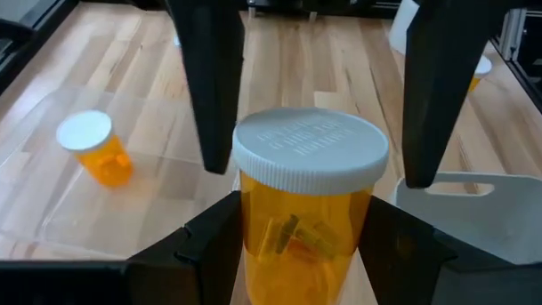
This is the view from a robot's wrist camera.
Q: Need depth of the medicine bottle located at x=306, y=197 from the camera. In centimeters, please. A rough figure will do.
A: 7
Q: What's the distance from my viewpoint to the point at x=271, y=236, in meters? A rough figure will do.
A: 0.08
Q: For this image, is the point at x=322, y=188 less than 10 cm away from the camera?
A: yep
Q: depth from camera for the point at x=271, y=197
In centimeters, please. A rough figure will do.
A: 8
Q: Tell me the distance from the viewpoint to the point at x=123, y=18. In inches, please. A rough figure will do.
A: 19
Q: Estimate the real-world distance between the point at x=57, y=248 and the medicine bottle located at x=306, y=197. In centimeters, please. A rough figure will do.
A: 29
